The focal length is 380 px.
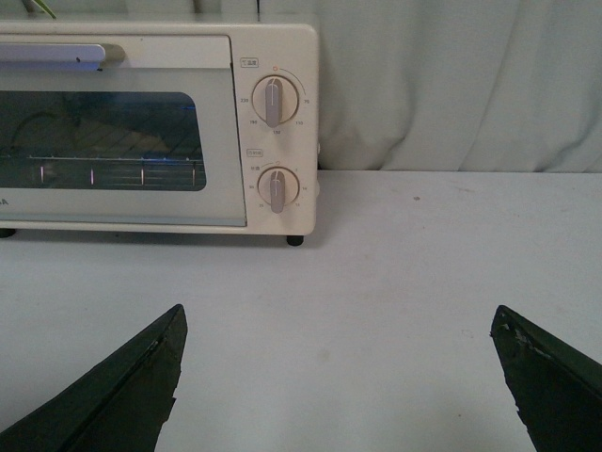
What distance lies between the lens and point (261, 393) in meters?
0.242

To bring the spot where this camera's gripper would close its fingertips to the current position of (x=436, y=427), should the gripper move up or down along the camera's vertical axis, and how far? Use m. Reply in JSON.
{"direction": "down", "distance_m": 0.095}

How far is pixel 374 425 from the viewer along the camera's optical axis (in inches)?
8.81

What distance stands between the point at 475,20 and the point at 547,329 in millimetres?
333

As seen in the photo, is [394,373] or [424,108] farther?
[424,108]

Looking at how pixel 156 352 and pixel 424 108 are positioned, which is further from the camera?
pixel 424 108

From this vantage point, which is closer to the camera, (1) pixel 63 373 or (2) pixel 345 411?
(2) pixel 345 411

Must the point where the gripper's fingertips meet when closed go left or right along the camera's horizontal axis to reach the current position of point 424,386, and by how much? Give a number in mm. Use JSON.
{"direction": "right", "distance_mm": 74}

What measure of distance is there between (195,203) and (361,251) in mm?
168

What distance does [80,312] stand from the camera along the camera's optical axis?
12.03 inches

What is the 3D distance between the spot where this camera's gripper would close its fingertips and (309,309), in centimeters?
21.2

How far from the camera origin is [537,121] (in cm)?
48.7

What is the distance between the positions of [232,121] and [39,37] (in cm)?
14.3

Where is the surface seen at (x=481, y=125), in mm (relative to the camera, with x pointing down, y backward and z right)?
(-138, -491, 237)

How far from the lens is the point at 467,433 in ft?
0.719

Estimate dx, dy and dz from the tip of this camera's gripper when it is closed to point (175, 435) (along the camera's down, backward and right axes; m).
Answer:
(0.098, -0.118, -0.082)

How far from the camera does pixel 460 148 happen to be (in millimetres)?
513

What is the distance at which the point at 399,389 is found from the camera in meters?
0.244

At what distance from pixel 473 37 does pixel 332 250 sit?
293 mm

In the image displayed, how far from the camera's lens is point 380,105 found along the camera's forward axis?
0.477 m

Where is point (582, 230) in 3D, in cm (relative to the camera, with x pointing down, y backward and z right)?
(0.0, -41.3, 31.3)

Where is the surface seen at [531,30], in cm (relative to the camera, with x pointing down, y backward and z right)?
(-22.7, -42.1, 26.2)

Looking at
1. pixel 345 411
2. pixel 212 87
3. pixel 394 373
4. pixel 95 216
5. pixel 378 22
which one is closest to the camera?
pixel 345 411

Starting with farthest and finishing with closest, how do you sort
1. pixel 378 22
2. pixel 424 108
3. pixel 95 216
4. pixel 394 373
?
pixel 424 108 > pixel 378 22 > pixel 95 216 > pixel 394 373

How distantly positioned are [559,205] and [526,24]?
0.216 meters

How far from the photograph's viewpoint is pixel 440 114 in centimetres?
48.2

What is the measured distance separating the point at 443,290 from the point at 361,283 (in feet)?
0.235
